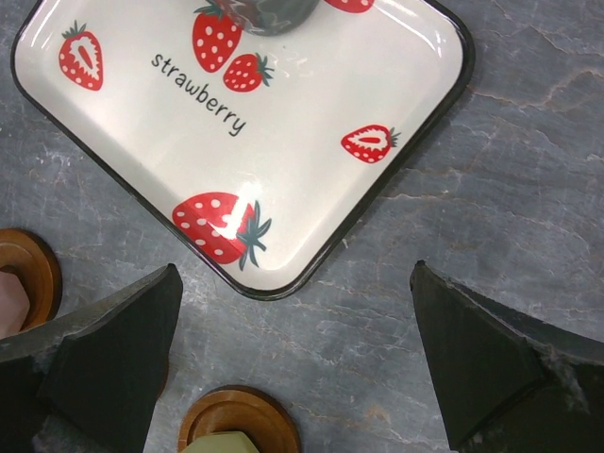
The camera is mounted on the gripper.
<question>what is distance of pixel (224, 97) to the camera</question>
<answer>34.8 cm.</answer>
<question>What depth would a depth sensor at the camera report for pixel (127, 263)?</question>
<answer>37.3 cm.</answer>
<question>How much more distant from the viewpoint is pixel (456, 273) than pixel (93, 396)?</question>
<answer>22.4 cm.</answer>
